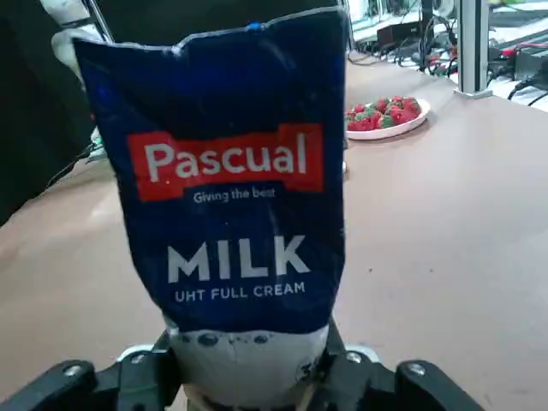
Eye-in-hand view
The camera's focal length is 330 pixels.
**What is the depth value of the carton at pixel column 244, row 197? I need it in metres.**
0.087 m

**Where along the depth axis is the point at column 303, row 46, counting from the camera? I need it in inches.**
2.9 in

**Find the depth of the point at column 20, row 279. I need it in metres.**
0.537 m

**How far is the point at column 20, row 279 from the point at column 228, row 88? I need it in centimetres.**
63.1 cm

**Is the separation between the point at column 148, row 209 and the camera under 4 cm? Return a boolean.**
False

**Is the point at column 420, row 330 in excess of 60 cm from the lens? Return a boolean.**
False

